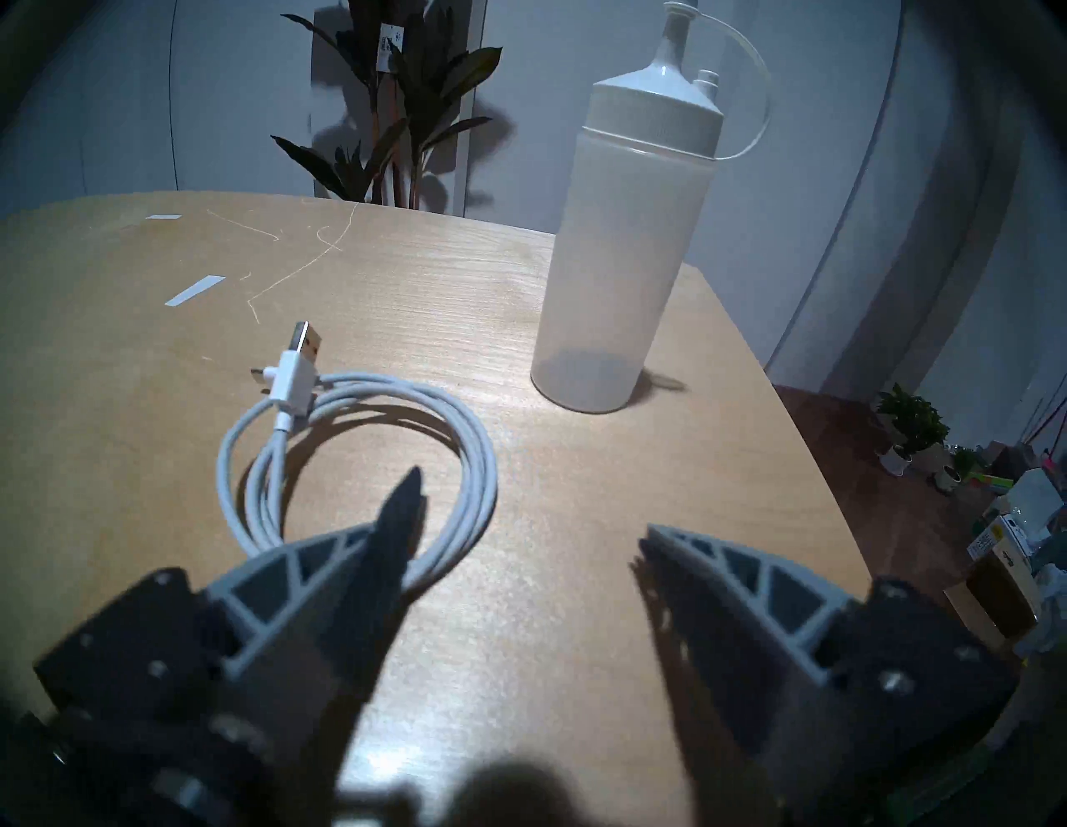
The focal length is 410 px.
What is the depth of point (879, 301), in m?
1.548
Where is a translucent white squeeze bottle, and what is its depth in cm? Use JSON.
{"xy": [646, 159], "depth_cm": 11.9}
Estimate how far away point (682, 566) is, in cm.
9.7
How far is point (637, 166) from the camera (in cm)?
12.1
